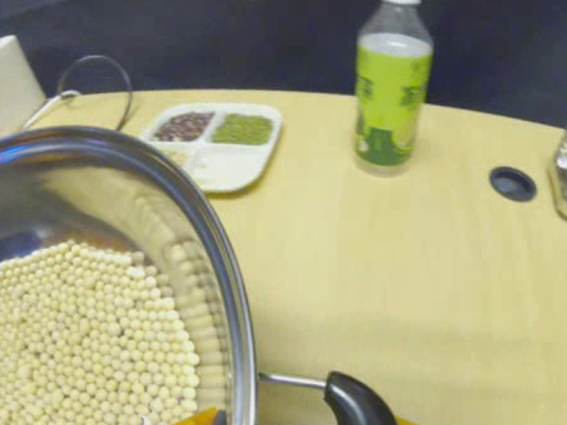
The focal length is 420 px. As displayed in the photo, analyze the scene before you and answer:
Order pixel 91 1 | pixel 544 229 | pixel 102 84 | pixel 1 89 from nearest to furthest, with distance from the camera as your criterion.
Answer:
1. pixel 544 229
2. pixel 1 89
3. pixel 91 1
4. pixel 102 84

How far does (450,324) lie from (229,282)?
220 mm

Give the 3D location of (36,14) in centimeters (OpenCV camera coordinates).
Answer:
(-44.9, -43.2, 57.4)

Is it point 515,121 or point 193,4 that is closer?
point 515,121

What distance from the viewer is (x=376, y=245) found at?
0.343m

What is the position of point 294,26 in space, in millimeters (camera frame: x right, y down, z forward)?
(15, -325, 571)

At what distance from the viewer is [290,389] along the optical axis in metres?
0.252

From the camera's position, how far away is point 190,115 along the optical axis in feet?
1.601

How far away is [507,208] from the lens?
367mm

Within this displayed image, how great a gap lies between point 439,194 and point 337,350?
207 mm

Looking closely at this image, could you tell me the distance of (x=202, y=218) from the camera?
0.146 metres

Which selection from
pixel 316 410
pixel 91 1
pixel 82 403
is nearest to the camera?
pixel 82 403

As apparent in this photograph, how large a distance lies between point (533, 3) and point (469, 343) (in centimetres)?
54.3

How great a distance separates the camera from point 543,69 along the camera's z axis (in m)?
0.516

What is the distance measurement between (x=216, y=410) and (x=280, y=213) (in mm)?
266

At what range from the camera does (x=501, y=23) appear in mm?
485

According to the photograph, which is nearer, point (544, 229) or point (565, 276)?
point (565, 276)

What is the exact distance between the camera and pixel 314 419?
0.774ft

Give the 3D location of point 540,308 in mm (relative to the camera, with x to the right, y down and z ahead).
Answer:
(212, 83, 282)

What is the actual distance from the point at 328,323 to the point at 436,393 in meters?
0.098

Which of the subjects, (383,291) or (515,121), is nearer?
(383,291)

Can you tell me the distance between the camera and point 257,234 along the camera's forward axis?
0.361 metres

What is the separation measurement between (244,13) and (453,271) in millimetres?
515
